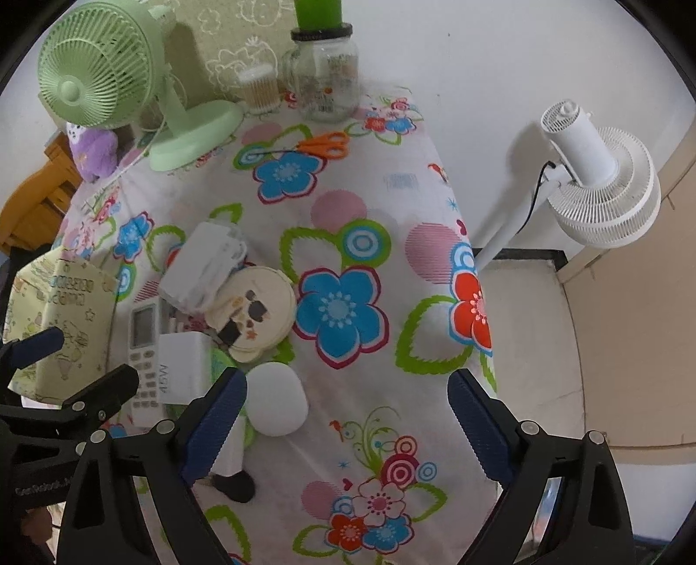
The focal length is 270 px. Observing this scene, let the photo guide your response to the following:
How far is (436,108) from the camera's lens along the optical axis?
40.5cm

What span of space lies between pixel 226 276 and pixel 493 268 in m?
1.104

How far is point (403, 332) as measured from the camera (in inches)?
8.11

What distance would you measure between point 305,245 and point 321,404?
0.451 ft

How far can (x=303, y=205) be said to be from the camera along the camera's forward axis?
0.255m

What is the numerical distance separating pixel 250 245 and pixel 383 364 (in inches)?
6.38

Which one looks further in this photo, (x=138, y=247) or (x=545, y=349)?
(x=545, y=349)

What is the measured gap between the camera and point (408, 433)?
0.178 metres

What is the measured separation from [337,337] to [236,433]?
0.354ft

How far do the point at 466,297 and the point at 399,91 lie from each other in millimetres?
369

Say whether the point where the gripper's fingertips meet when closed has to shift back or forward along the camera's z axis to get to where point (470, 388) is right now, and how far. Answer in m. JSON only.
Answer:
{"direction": "back", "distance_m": 0.039}

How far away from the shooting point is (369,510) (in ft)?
0.513

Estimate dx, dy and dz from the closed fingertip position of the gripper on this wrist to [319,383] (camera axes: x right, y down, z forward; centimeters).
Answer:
(-2.1, 2.9, 6.6)

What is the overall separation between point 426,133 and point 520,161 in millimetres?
415

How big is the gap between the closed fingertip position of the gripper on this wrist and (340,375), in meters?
0.071

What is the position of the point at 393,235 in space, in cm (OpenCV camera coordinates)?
(4.3, -5.7, 23.8)

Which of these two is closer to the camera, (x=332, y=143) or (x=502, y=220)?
(x=332, y=143)

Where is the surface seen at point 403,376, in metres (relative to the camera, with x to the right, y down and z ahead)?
(0.044, 0.060, 0.194)

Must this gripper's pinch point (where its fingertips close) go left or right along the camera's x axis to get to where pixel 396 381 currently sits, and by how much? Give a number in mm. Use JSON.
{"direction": "right", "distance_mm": 37}

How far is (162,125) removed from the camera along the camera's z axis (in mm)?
273

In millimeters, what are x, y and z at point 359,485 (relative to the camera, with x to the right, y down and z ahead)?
(11, 141, 165)

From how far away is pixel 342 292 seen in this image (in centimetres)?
22.0

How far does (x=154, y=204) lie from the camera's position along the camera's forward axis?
27.6 centimetres

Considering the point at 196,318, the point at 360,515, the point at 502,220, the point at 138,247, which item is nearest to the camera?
the point at 360,515

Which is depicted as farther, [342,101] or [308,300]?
[342,101]

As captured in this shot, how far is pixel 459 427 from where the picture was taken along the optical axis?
6.95 inches

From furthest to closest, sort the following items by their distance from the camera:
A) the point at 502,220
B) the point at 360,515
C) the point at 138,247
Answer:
the point at 502,220 > the point at 138,247 > the point at 360,515
